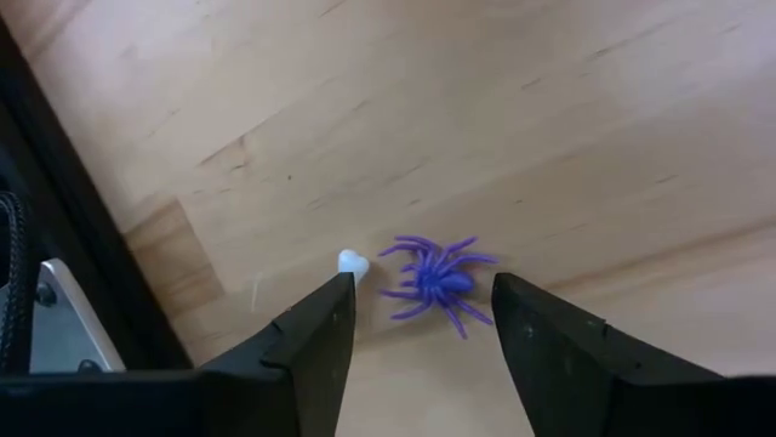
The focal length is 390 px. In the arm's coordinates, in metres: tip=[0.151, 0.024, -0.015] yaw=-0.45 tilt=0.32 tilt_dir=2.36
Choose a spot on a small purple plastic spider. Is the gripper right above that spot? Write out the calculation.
Small purple plastic spider: at (435, 278)
Going straight down, the gripper lands at: (429, 287)
Error right in the image ≈ 0.002 m
Error up in the image ≈ 0.002 m
Image right, in the arm's axes = (cos(yaw), sin(yaw)) = (cos(-0.45), sin(-0.45)) = (0.900, -0.435)
Image up, in the arm's axes = (-sin(yaw), cos(yaw)) = (0.435, 0.900)
Move = error right × image right + error up × image up = 0.002 × (0.900, -0.435) + 0.002 × (0.435, 0.900) = (0.003, 0.001) m
New position = tip + move = (0.151, 0.024) + (0.003, 0.001) = (0.154, 0.025) m
Distance to move = √(0.003² + 0.001²) = 0.003 m
Lined up (within 0.02 m)? 0.003 < 0.02, so yes
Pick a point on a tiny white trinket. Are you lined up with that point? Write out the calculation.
Tiny white trinket: at (353, 260)
Going straight down, the gripper lands at: (429, 287)
Error right in the image ≈ -0.023 m
Error up in the image ≈ 0.006 m
Image right, in the arm's axes = (cos(yaw), sin(yaw)) = (cos(-0.45), sin(-0.45)) = (0.900, -0.435)
Image up, in the arm's axes = (-sin(yaw), cos(yaw)) = (0.435, 0.900)
Move = error right × image right + error up × image up = -0.023 × (0.900, -0.435) + 0.006 × (0.435, 0.900) = (-0.018, 0.015) m
New position = tip + move = (0.151, 0.024) + (-0.018, 0.015) = (0.133, 0.039) m
Distance to move = √((-0.018)² + 0.015²) = 0.023 m
Lined up (within 0.02 m)? 0.023 ≥ 0.02, so no
